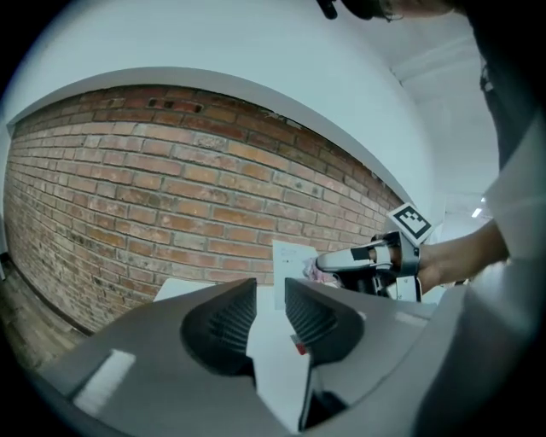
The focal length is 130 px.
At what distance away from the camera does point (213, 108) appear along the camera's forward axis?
0.35m

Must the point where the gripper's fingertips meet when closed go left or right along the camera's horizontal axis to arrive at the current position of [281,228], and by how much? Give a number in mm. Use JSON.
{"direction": "right", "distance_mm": 28}

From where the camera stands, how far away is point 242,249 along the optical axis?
0.46 meters

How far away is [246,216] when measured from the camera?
1.466ft

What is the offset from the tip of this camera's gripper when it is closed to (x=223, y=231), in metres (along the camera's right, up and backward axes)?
(-0.174, 0.006, -0.318)

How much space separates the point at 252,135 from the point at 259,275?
0.54m

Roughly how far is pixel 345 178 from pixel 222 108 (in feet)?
2.05

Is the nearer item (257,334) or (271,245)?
(257,334)

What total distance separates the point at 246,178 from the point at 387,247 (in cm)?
42.1

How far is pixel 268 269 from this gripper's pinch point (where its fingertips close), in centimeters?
42.9

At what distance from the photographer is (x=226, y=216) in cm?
42.4

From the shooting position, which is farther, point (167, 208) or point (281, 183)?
point (281, 183)

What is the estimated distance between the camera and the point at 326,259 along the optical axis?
15.9 centimetres

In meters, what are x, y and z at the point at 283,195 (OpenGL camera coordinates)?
(0.045, 0.084, -0.484)

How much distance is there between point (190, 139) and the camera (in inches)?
13.64

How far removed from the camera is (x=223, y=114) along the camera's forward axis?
1.202 feet

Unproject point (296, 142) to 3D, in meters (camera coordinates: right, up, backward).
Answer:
(0.099, 0.305, -0.469)

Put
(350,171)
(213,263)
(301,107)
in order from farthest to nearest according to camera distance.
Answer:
(350,171)
(213,263)
(301,107)

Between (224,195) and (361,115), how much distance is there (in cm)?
65.4

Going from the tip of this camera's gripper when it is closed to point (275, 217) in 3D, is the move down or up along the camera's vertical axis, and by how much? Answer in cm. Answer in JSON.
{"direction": "up", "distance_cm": 5.6}

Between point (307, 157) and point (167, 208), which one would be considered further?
point (307, 157)

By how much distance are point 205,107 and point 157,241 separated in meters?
0.49

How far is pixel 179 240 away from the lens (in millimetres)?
378

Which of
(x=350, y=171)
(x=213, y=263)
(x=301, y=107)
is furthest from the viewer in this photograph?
(x=350, y=171)

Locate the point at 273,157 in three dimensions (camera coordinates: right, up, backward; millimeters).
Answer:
(5, 224, -449)

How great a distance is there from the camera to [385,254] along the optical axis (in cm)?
13.9

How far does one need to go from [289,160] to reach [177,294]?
61.0cm
